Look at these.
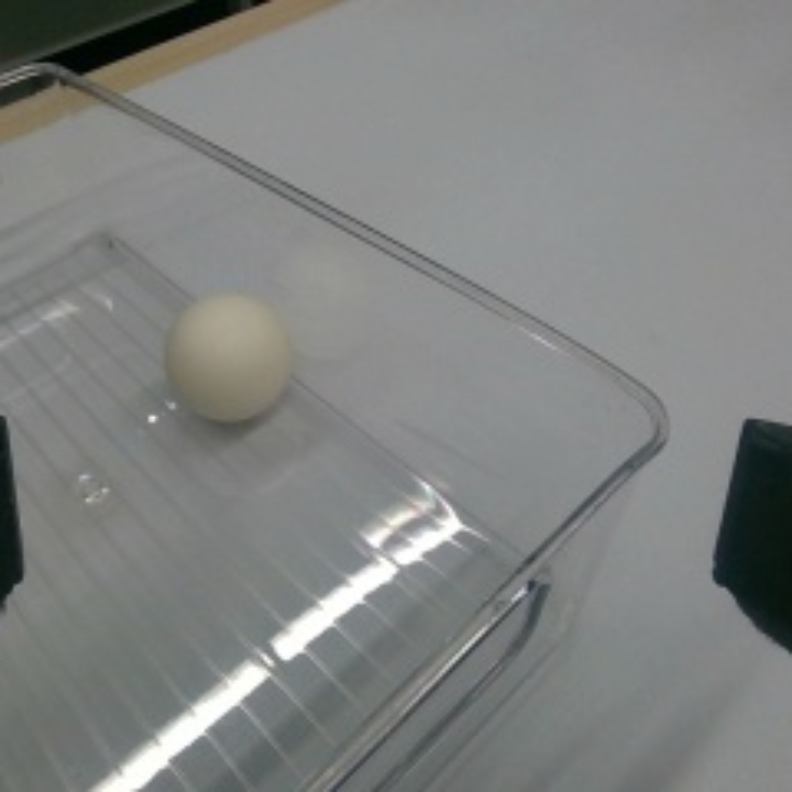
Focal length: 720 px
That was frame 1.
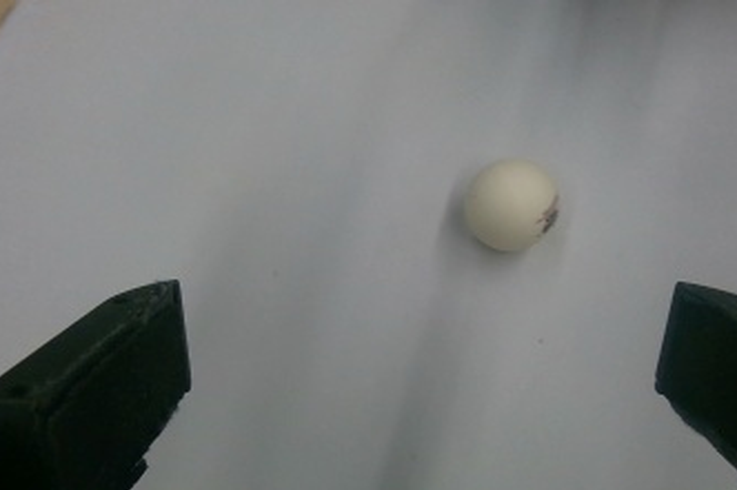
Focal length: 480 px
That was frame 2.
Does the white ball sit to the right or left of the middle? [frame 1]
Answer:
Left.
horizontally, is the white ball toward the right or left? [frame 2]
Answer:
Right.
